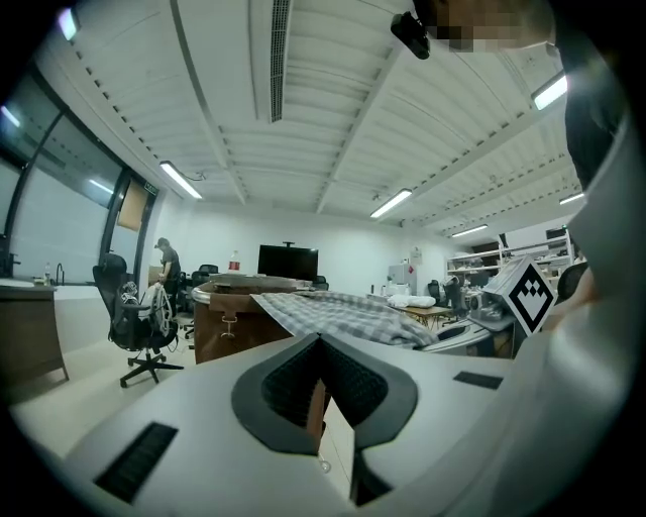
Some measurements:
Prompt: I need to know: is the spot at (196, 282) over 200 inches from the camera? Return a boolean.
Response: false

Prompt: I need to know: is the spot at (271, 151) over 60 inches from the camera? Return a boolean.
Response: true

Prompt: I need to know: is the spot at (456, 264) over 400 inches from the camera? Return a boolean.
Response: false

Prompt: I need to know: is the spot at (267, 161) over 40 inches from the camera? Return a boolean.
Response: true

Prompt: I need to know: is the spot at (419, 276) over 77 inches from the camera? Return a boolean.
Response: true

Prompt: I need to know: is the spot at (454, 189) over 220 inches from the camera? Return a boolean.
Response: false

